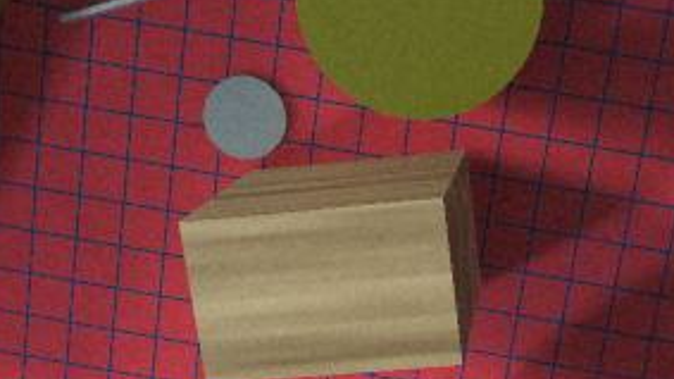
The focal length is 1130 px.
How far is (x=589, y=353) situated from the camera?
1.091 feet

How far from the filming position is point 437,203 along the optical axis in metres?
0.265

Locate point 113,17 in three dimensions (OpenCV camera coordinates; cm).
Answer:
(-6.4, -4.9, 33.9)

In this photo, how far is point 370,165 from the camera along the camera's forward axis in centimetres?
32.2

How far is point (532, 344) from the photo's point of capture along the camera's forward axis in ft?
1.101

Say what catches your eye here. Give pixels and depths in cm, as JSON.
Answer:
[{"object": "coin", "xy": [246, 117], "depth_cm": 33.6}, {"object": "block", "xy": [334, 268], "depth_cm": 27.3}]

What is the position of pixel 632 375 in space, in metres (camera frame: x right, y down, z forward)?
(0.088, 0.056, 0.331)

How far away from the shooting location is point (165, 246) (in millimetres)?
351

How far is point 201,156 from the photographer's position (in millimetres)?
343

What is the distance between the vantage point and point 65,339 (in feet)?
1.194

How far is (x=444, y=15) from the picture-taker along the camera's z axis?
0.266 metres
